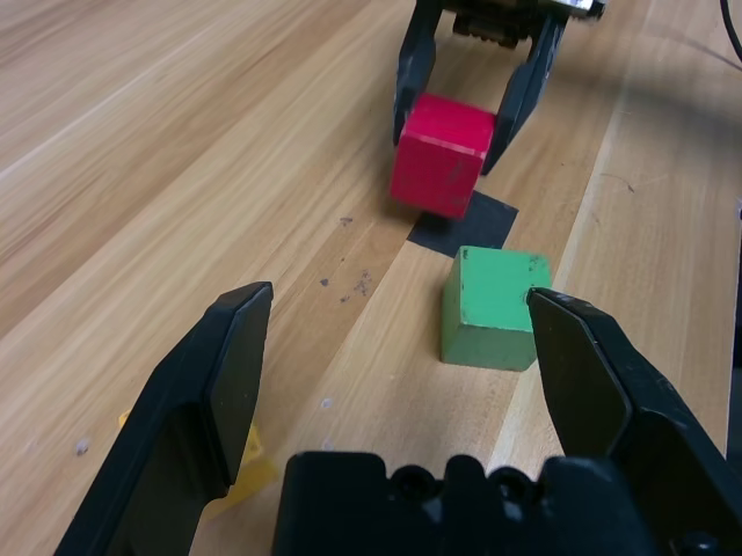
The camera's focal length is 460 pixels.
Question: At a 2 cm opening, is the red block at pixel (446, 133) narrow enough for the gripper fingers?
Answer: No

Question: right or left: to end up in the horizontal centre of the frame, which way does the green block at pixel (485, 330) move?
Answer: Left

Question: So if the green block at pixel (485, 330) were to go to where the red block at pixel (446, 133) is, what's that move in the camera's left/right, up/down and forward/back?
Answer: Left 1.1 cm / up 8.7 cm / forward 2.6 cm

